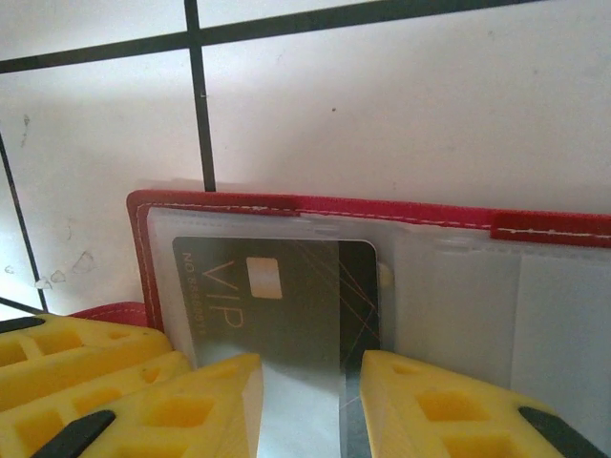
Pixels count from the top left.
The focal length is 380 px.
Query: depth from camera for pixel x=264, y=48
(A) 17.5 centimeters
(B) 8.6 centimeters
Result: (B) 8.6 centimeters
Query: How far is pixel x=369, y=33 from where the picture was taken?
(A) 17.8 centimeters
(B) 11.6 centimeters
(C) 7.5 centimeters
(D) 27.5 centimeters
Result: (C) 7.5 centimeters
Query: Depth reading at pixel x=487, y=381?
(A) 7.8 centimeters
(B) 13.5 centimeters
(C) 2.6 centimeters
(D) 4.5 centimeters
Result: (A) 7.8 centimeters
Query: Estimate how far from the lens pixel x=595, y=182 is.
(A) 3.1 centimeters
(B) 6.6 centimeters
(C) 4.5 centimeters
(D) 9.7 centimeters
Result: (B) 6.6 centimeters
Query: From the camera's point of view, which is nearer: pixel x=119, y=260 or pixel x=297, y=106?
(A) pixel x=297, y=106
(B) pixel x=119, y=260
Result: (A) pixel x=297, y=106
